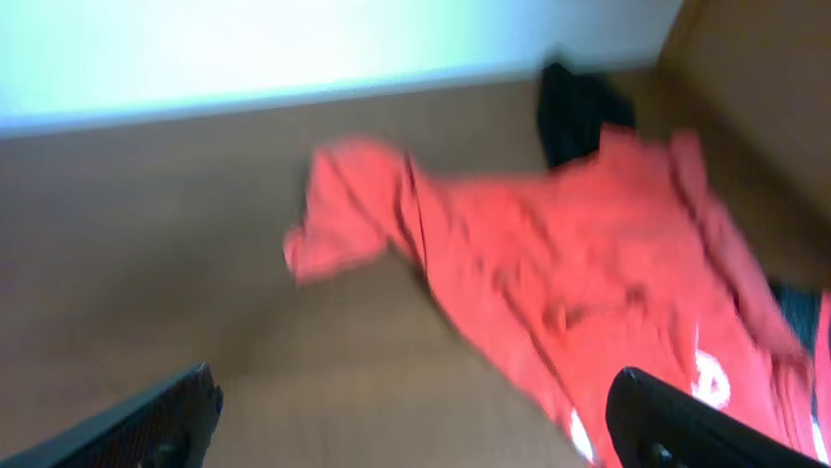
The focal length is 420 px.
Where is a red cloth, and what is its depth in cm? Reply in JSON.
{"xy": [592, 272], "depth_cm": 44.7}
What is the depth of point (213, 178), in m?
0.58
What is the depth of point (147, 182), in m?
0.59
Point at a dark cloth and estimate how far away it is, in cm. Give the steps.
Position in the image: (581, 103)
Edge pixels: (538, 121), (614, 91)
Size in the image = √((614 − 538)² + (121 − 91)²) = 82 px
True size ≈ 12.6 cm
Depth = focal length × true size / size in the image = 420 × 12.6 / 82 = 64.5 cm
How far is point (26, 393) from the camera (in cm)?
40.5
